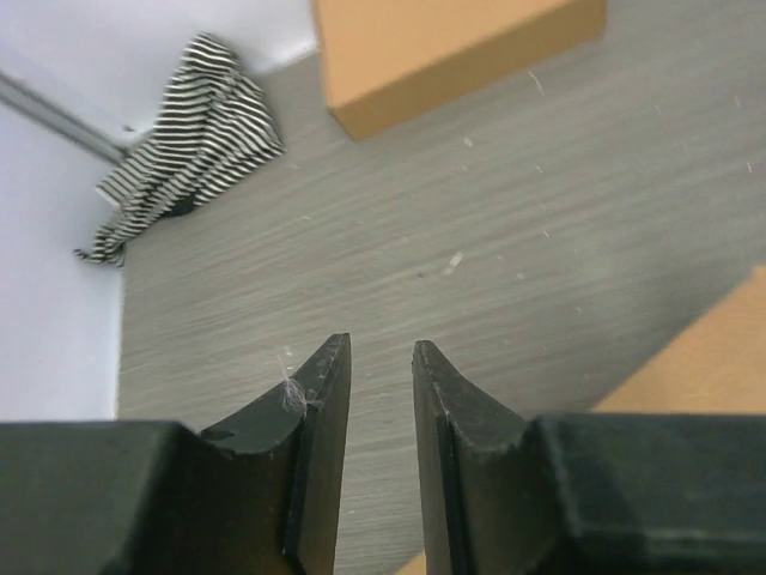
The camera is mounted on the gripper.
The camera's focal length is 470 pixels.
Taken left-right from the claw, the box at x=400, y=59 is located 1.6 cm right.
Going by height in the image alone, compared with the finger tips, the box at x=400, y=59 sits higher.
